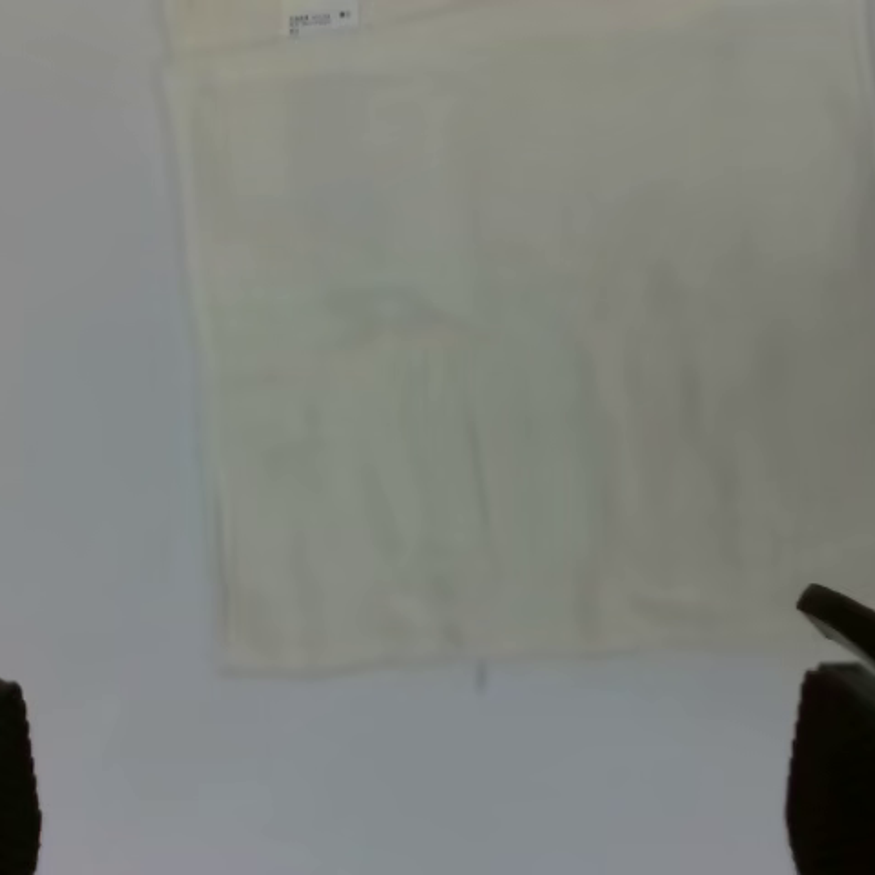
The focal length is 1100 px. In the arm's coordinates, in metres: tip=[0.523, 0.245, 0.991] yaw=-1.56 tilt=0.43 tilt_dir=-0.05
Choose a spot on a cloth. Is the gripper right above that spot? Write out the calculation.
Cloth: pixel (566, 381)
Going straight down, the gripper lands at: (367, 553)
Gap right in the picture ≈ 0.070 m
Gap up in the picture ≈ 0.060 m
Picture right, in the arm's axes = (cos(yaw), sin(yaw)) = (cos(-1.56), sin(-1.56)) = (0.011, -1.000)
Picture up, in the arm's axes = (-sin(yaw), cos(yaw)) = (1.000, 0.011)
Move = gap right · picture right + gap up · picture up = 0.070 · (0.011, -1.000) + 0.060 · (1.000, 0.011) = (0.061, -0.069) m
New position = tip + move = (0.523, 0.245) + (0.061, -0.069) = (0.584, 0.176) m
Length of the move = √(0.061² + (-0.069)²) = 0.092 m
Lined up (within 0.02 m)? 0.092 ≥ 0.02, so no
